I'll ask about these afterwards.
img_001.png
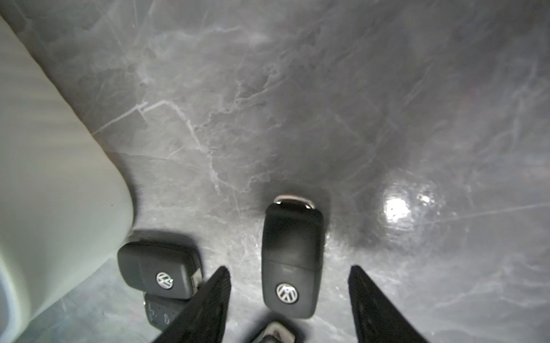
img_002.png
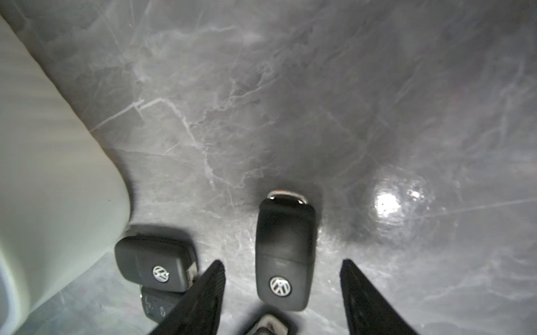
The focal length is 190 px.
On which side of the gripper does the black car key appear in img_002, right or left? Left.
